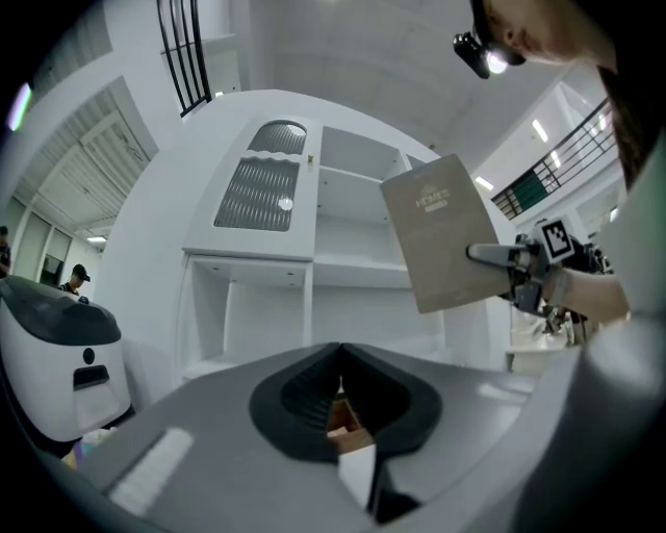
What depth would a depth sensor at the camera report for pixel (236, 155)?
37.9 cm
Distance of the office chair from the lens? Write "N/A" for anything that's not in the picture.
N/A
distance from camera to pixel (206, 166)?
72.3 cm
